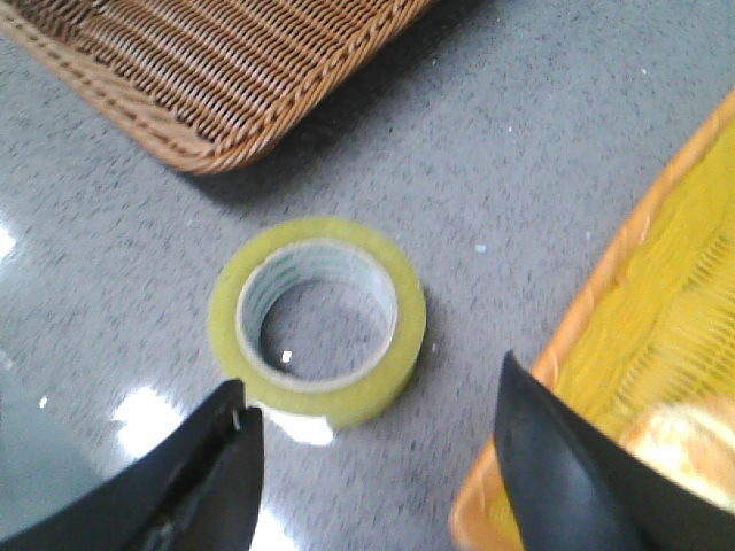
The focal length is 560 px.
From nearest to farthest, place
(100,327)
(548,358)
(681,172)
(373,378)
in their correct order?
(548,358) < (373,378) < (681,172) < (100,327)

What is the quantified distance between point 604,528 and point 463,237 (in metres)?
0.298

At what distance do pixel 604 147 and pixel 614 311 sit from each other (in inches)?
5.83

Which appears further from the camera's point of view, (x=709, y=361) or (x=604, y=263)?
(x=709, y=361)

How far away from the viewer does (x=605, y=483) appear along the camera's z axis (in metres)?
0.073

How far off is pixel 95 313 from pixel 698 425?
1.049 feet

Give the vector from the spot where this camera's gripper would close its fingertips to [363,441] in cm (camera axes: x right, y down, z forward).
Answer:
(-0.3, 6.5, 19.0)

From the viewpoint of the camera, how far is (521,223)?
36.2 cm

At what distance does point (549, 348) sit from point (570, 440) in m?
0.178

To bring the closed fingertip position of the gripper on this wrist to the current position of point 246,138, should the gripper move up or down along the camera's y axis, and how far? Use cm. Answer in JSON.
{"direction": "up", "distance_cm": 10.0}

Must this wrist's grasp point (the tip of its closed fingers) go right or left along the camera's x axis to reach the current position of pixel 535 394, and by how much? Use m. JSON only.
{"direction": "right", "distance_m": 0.027}

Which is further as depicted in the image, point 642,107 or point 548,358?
point 642,107

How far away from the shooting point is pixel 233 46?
40.8 cm

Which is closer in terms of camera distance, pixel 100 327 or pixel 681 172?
pixel 681 172

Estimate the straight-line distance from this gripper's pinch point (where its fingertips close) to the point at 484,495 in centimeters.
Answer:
13.1

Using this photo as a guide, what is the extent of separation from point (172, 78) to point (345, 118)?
0.123 m

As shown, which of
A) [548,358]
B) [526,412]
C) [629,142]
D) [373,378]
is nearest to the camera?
[526,412]

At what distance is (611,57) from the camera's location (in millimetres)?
420

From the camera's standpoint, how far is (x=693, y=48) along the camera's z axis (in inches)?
16.70

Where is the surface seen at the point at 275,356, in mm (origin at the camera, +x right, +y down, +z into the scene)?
(-51, 54, 327)

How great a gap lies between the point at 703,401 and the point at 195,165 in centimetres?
29.9

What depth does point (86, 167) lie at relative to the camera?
0.381 metres

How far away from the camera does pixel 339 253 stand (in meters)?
0.309

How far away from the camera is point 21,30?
34.0cm

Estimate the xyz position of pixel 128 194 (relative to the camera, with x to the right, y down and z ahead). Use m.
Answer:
(-0.154, -0.044, 0.372)

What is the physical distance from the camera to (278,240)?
30.4 cm

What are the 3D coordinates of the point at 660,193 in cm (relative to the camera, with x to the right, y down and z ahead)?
(15.6, -3.6, 29.9)
